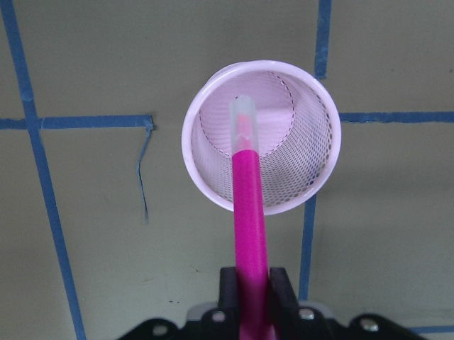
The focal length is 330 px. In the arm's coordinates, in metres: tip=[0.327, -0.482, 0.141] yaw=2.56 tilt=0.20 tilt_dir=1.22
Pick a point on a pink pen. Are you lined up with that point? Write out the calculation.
Pink pen: at (256, 327)
Going straight down, the gripper lands at: (252, 288)
Gap right in the image: about -0.001 m
Gap up in the image: about -0.003 m
Image right, in the arm's axes = (cos(yaw), sin(yaw)) = (cos(2.56), sin(2.56)) = (-0.836, 0.549)
Image up, in the arm's axes = (-sin(yaw), cos(yaw)) = (-0.549, -0.836)
Move = gap right * image right + gap up * image up = -0.001 * (-0.836, 0.549) + (-0.003) * (-0.549, -0.836) = (0.002, 0.002) m
Goal = tip + move = (0.327, -0.482) + (0.002, 0.002) = (0.329, -0.480) m
Distance to move = sqrt(0.002^2 + 0.002^2) = 0.003 m
Lined up (within 0.02 m)? 0.003 < 0.02, so yes
